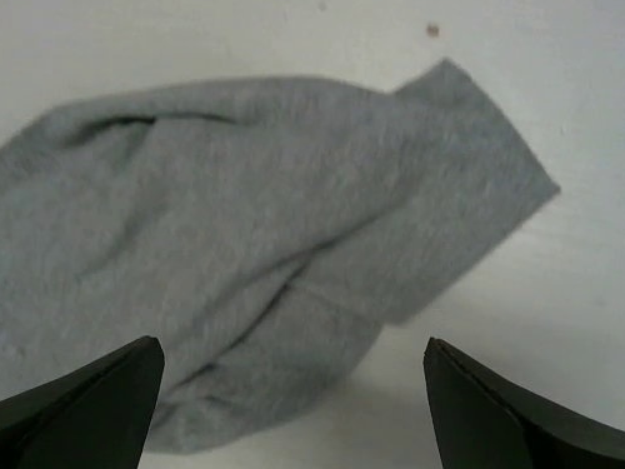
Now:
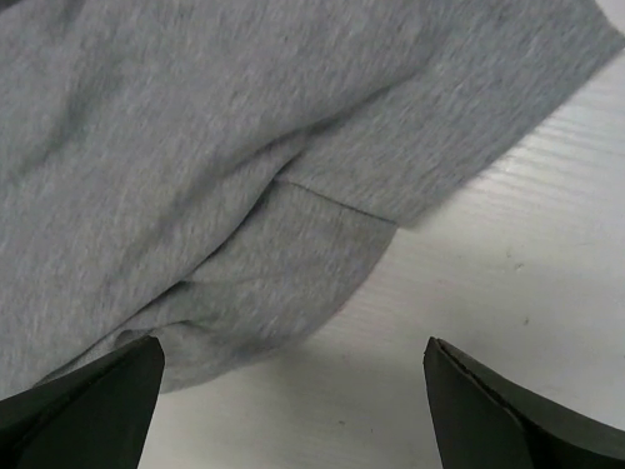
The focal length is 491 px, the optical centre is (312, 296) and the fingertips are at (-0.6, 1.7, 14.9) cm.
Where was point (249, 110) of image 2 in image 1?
[265, 239]
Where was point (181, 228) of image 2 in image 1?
[210, 324]
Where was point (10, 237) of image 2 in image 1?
[72, 325]
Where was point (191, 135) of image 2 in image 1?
[220, 256]
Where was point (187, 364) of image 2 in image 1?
[209, 432]
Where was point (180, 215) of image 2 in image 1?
[209, 315]
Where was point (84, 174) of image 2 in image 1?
[134, 278]
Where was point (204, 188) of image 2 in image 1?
[228, 295]
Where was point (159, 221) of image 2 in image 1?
[192, 321]
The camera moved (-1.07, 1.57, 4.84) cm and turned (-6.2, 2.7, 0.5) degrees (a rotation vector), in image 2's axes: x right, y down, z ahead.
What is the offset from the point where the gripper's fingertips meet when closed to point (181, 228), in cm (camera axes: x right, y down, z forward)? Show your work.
Match in image 1: (210, 324)
Lens distortion: small
Without the rotation = (210, 324) rotated by (6.2, -2.7, -0.5) degrees = (186, 272)
Disparity in y = 272 - 228 = 44 px
Pixels from centre = 272 - 296 = -24 px
Depth = (focal length * move down - pixels from centre * move ahead) / disparity = (491 * 1.57 - (-24) * 4.84) / 44 = (770.87 - (-116.16)) / 44 = 887.03 / 44 = 20.2 cm
Right of the camera = (x - centre x) * depth / focal length = (181 - 312) * 20.2 / 491 = -5.4 cm
Down from the camera = (y - centre y) * depth / focal length = (228 - 296) * 20.2 / 491 = -2.8 cm
Offset = (right, down, depth) - fingertips = (-5.4, -2.8, 20.2) - (-0.6, 1.7, 14.9) = (-4.8, -4.5, 5.3) cm
If I closed now, would that point be between the fingertips? no
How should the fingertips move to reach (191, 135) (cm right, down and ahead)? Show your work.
Match in image 1: (220, 256)
Lens distortion: small
Without the rotation = (220, 256) rotated by (6.2, -2.7, -0.5) degrees = (194, 202)
Disparity in y = 202 - 135 = 67 px
Pixels from centre = 202 - 296 = -94 px
Depth = (focal length * move down - pixels from centre * move ahead) / disparity = (491 * 1.57 - (-94) * 4.84) / 67 = (770.87 - (-454.96)) / 67 = 1225.83 / 67 = 18.3 cm
Right of the camera = (x - centre x) * depth / focal length = (191 - 312) * 18.3 / 491 = -4.5 cm
Down from the camera = (y - centre y) * depth / focal length = (135 - 296) * 18.3 / 491 = -6.0 cm
Offset = (right, down, depth) - fingertips = (-4.5, -6.0, 18.3) - (-0.6, 1.7, 14.9) = (-3.9, -7.7, 3.4) cm
If I closed now, would that point be between the fingertips? no
